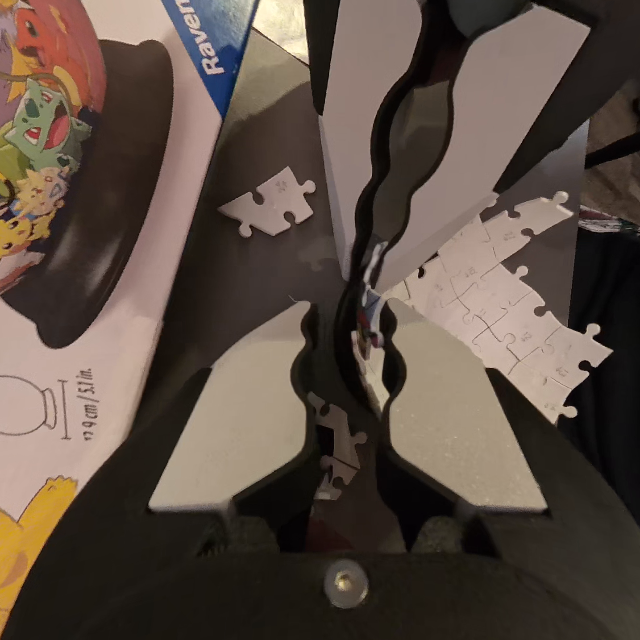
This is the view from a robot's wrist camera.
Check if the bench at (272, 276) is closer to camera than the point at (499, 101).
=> No
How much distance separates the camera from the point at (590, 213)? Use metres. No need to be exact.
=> I'd say 0.32 metres.
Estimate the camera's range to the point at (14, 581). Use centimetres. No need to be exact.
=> The depth is 8 centimetres.
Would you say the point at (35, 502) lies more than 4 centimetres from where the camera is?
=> Yes
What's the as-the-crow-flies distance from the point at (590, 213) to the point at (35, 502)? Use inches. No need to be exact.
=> They're about 16 inches apart.
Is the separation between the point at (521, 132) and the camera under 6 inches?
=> Yes
